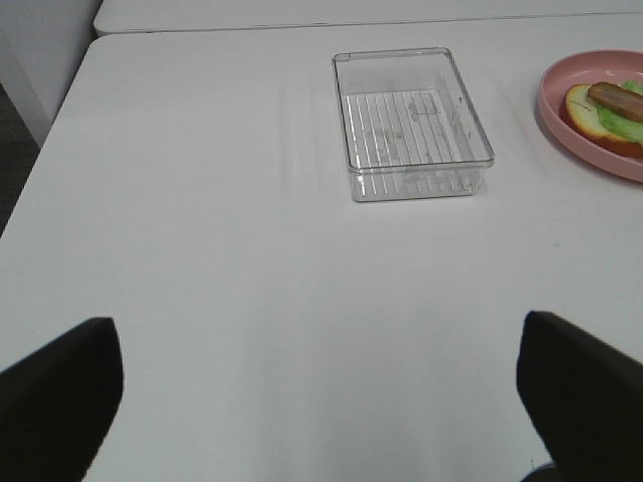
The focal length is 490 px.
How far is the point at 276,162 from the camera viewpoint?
1.697 feet

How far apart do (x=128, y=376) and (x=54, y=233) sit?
6.68 inches

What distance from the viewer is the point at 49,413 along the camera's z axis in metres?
0.091

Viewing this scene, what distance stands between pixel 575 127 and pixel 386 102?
20.1 cm

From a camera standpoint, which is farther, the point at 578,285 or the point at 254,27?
the point at 254,27

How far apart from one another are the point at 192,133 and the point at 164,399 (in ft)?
0.970

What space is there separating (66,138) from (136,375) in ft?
0.993

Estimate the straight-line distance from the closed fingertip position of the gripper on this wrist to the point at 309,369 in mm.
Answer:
262

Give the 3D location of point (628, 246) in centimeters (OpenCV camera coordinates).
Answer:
(27.2, 2.4, 44.1)

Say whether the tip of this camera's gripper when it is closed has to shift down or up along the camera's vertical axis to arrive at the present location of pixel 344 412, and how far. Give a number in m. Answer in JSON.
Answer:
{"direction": "down", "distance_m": 0.104}

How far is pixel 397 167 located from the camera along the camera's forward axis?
1.457 feet

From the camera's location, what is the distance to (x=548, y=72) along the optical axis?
557 millimetres

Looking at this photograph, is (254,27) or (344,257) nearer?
(344,257)

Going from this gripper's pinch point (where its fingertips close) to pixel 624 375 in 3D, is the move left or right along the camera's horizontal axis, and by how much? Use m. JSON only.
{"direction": "right", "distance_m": 0.054}

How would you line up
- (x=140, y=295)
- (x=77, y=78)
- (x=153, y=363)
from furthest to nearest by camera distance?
(x=77, y=78), (x=140, y=295), (x=153, y=363)

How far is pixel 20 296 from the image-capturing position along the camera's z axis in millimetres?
415

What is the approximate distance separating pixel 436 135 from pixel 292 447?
352mm

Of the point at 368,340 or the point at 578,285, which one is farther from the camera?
the point at 578,285

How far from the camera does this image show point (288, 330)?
39.1cm

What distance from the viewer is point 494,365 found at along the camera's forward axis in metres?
0.371

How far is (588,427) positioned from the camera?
0.312 ft

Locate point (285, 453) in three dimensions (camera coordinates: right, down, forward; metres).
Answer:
(-0.022, 0.156, 0.333)

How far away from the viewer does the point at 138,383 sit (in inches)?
14.41

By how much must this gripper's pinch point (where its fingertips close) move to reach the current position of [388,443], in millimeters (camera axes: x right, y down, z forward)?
(46, 119, 215)

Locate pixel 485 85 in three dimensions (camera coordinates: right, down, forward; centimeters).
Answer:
(19.9, -16.0, 59.8)

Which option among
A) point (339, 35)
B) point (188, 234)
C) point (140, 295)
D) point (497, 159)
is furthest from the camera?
point (339, 35)

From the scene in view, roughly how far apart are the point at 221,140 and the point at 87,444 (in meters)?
0.460
